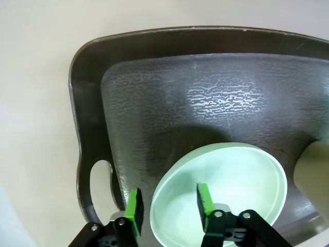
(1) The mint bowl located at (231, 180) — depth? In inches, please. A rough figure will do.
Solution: 7in
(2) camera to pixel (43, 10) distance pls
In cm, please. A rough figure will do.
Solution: 13cm
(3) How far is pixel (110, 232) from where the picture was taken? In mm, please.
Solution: 101mm
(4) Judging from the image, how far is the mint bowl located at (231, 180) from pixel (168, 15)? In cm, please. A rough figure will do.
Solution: 17cm
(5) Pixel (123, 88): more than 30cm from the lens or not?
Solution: no
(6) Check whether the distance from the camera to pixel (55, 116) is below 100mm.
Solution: no
